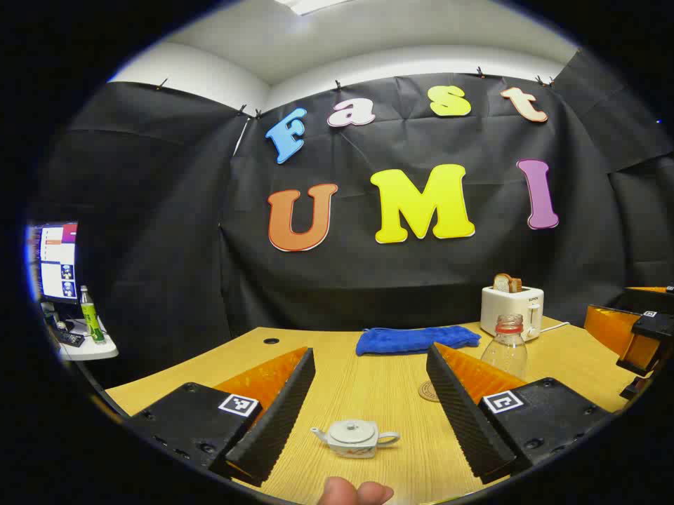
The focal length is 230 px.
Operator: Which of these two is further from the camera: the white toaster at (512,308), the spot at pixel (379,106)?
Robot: spot at pixel (379,106)
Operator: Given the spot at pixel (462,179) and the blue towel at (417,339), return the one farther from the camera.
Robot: spot at pixel (462,179)
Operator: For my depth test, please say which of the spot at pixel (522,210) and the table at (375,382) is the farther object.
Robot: spot at pixel (522,210)
